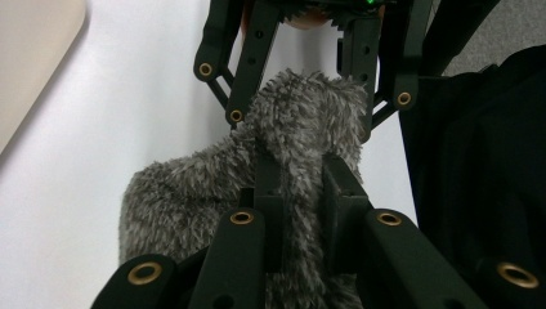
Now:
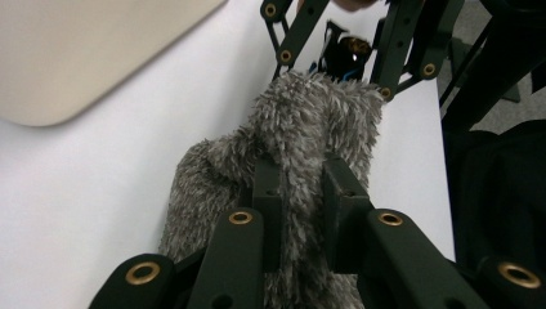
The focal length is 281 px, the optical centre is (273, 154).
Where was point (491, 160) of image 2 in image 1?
[474, 132]
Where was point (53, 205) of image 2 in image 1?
out of view
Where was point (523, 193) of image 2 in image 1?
[515, 178]
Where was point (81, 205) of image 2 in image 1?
out of view
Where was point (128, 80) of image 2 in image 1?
out of view
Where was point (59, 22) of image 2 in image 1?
out of view
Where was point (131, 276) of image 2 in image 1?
on the gripper
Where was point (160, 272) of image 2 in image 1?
on the gripper
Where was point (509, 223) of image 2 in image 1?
[501, 218]
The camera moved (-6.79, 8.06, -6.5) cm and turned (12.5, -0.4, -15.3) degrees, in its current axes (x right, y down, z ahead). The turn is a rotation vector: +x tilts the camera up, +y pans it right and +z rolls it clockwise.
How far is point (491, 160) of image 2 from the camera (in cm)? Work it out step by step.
Match in image 1: (474, 132)
Lens distortion: small
Corrected for the turn = (474, 132) rotated by (-12.5, 0.4, 15.3) degrees = (473, 249)
Parallax in y = 249 − 160 = 89 px
Pixels from centre = 249 − 154 = 95 px
Depth = (focal length × move down − pixels from centre × move ahead) ÷ parallax = (281 × 8.06 − 95 × (-6.5)) ÷ 89 = (2264.86 − (-617.5)) ÷ 89 = 2882.36 ÷ 89 = 32.4 cm
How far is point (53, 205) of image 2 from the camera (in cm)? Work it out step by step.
Match in image 1: out of view, so can't triangulate
Depth by eye ≈ 18.8 cm
